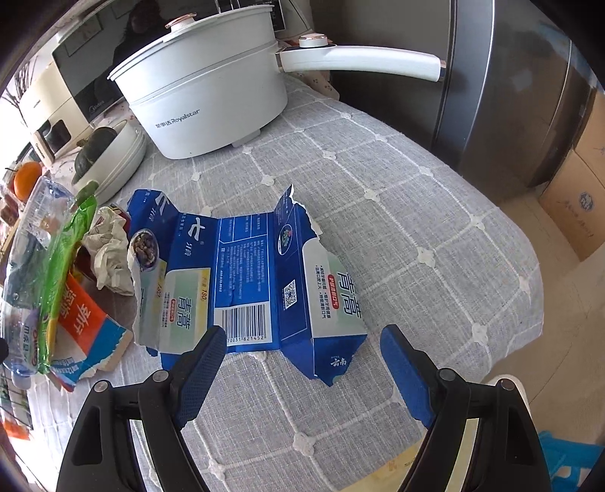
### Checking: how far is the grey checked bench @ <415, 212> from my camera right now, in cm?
18.0 cm

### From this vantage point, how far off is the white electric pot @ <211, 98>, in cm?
18.9 cm

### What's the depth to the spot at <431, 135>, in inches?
12.8 in

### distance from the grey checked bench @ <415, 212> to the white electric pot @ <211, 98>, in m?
0.237 m

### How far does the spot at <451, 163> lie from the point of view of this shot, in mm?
314 mm

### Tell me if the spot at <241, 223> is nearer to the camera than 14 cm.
no

